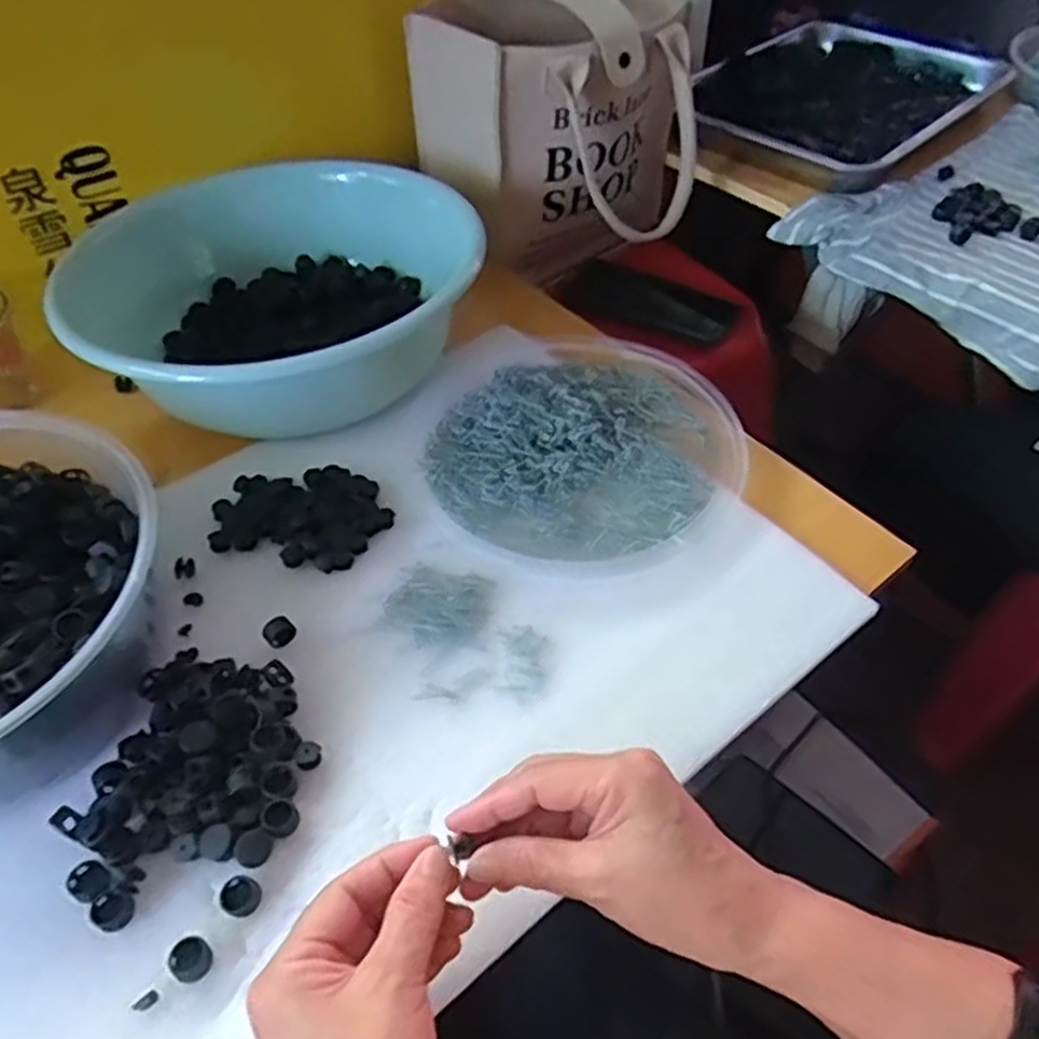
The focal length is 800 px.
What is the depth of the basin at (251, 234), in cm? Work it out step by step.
Edges: (45, 284), (473, 284)
Physical span ≈ 33.8 cm
Span in the image = 473 - 45 = 428 px
Distance = focal length * physical span / span in the image = 800 * 33.8 / 428 = 63.2 cm
